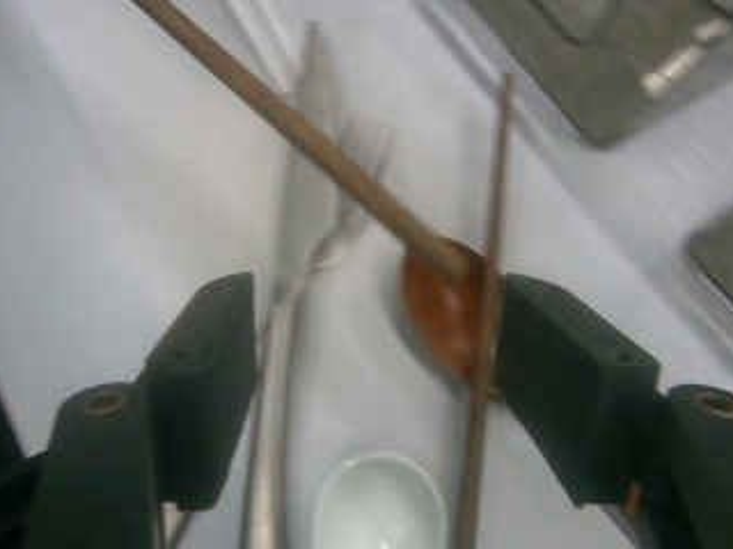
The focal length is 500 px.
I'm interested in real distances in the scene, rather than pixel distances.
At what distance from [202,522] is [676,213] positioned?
22.8cm

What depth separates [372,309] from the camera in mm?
198

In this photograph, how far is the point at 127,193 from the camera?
203mm

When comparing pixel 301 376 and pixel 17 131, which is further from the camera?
pixel 17 131

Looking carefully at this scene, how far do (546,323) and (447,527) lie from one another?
4.75 inches

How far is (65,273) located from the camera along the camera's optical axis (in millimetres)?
190

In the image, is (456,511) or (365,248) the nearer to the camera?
(456,511)

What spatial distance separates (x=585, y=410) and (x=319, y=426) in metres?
0.124

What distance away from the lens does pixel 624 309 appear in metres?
0.208

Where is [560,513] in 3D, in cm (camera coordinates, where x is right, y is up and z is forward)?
(6.8, -8.5, 18.1)

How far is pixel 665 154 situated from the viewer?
0.233 m

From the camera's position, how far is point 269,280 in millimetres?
197

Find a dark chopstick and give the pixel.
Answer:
[486,378]

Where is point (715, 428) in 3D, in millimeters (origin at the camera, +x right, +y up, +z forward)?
(42, -19, 64)

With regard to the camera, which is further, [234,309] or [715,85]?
[715,85]

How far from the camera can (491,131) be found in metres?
0.229

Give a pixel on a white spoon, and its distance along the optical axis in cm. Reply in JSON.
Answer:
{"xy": [379, 504], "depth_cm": 16.3}

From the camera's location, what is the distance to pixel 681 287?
8.40 inches
